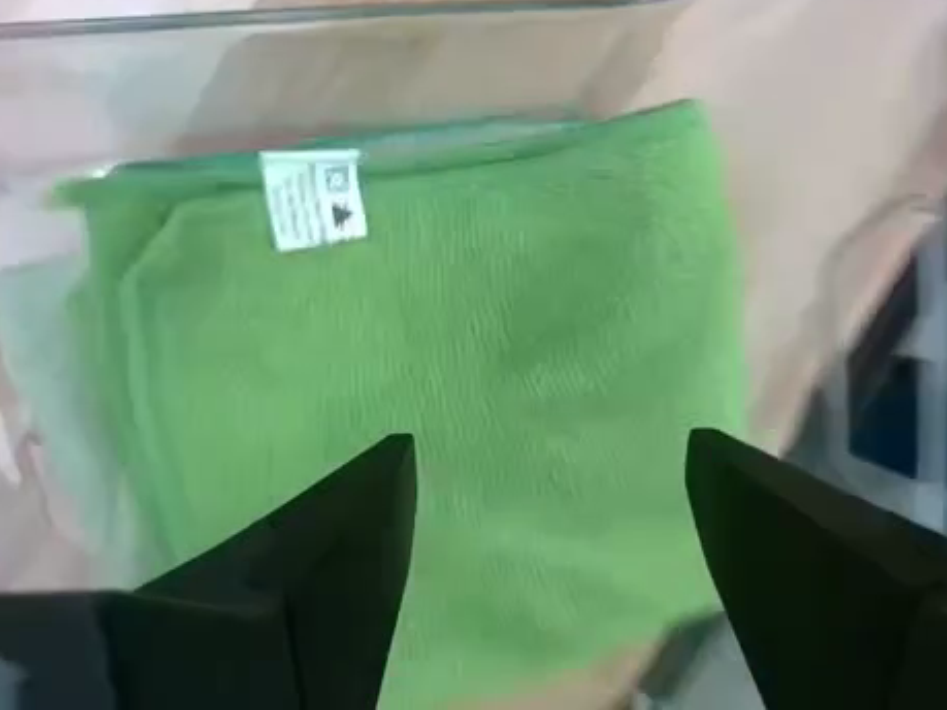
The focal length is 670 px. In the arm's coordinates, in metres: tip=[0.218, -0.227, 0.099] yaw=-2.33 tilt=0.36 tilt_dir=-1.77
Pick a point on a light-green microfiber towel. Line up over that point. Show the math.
Light-green microfiber towel: at (514, 329)
Going straight down, the gripper lands at: (431, 367)
Error right in the image: about 0.025 m
Error up in the image: about 0.010 m
Image right, in the arm's axes = (cos(yaw), sin(yaw)) = (cos(-2.33), sin(-2.33)) = (-0.688, -0.725)
Image up, in the arm's axes = (-sin(yaw), cos(yaw)) = (0.725, -0.688)
Move = error right * image right + error up * image up = 0.025 * (-0.688, -0.725) + 0.010 * (0.725, -0.688) = (-0.010, -0.025) m
Goal = tip + move = (0.218, -0.227) + (-0.010, -0.025) = (0.208, -0.252) m
Length of the move = sqrt((-0.010)^2 + (-0.025)^2) = 0.027 m
Already lined up (within 0.02 m)? 0.027 >= 0.02, so no
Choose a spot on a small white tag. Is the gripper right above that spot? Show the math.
Small white tag: at (312, 186)
Going straight down, the gripper lands at: (431, 367)
Error right in the image: about -0.031 m
Error up in the image: about 0.050 m
Image right, in the arm's axes = (cos(yaw), sin(yaw)) = (cos(-2.33), sin(-2.33)) = (-0.688, -0.725)
Image up, in the arm's axes = (-sin(yaw), cos(yaw)) = (0.725, -0.688)
Move = error right * image right + error up * image up = -0.031 * (-0.688, -0.725) + 0.050 * (0.725, -0.688) = (0.058, -0.012) m
Goal = tip + move = (0.218, -0.227) + (0.058, -0.012) = (0.276, -0.239) m
Length of the move = sqrt(0.058^2 + (-0.012)^2) = 0.059 m
Lined up (within 0.02 m)? 0.059 >= 0.02, so no
